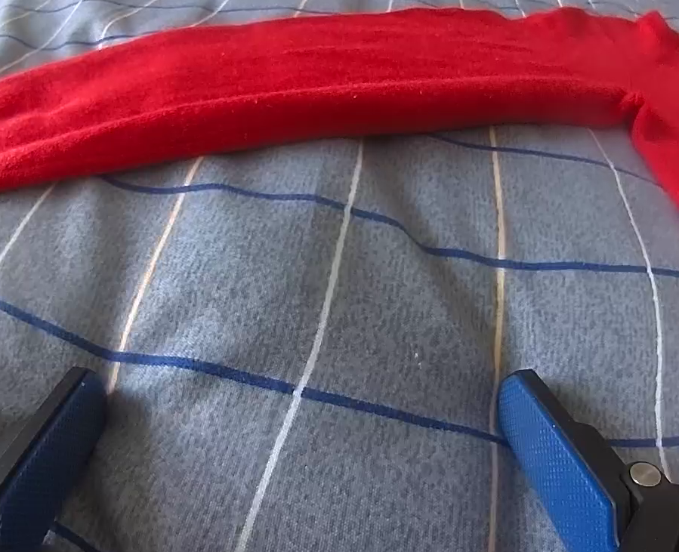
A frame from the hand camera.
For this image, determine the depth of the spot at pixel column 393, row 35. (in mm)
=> approx. 202mm
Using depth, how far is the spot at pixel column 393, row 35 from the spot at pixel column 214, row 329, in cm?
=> approx. 17.1cm
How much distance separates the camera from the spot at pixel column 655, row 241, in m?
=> approx. 0.131m
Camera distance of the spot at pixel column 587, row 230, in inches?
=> approx. 5.2in
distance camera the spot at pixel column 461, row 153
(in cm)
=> approx. 15.2cm
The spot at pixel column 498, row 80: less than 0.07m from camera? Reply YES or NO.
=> NO
